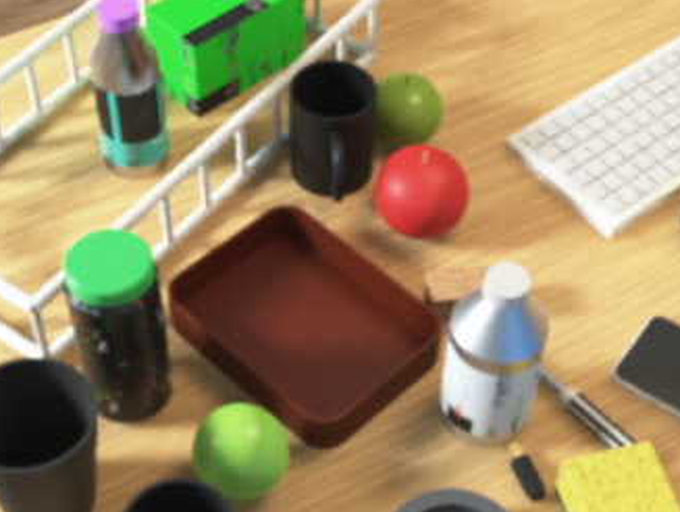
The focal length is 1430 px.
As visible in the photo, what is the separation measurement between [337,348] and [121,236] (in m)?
0.209

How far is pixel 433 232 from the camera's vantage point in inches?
44.47

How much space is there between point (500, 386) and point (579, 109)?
0.359 m

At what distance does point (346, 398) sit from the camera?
1.058 meters

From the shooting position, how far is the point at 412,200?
3.651ft

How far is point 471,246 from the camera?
116.0 centimetres

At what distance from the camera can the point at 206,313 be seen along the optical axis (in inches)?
43.56

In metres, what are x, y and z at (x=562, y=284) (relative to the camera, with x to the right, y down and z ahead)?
(0.178, 0.022, 1.136)

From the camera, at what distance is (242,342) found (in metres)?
1.089

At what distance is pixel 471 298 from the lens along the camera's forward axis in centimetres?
96.7

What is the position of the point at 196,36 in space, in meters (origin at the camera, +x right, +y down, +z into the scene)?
(-0.117, -0.179, 1.193)

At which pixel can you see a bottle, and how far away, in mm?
[493,359], 953 mm

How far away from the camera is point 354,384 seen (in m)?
1.066

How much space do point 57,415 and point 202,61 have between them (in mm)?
355
